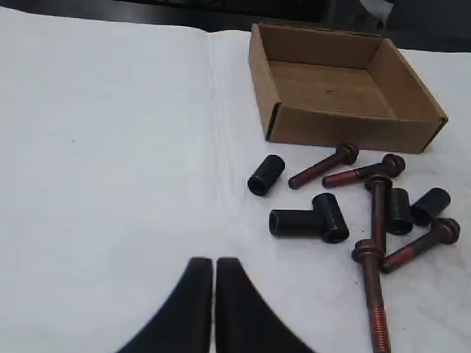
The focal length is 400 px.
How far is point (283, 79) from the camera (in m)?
0.430
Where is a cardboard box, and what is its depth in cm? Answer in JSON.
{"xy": [332, 87], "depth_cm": 43.2}
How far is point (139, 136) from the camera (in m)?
0.335
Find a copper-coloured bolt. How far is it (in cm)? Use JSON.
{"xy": [346, 152], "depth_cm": 33.9}
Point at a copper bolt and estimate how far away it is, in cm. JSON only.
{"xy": [366, 253], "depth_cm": 26.4}
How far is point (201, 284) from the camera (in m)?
0.097
